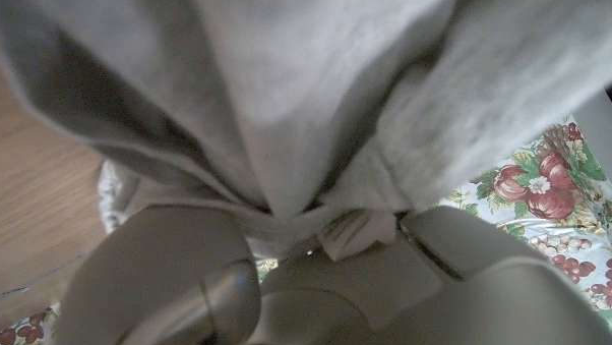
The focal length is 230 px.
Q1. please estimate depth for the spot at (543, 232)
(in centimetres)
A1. about 53.7 cm

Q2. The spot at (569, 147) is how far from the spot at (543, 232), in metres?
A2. about 0.219 m

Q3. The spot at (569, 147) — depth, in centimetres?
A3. about 58.0 cm

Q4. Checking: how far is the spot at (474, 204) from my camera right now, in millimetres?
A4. about 568 mm

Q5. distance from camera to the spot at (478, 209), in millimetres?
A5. about 567 mm

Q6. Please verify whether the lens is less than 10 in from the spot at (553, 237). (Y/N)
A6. N

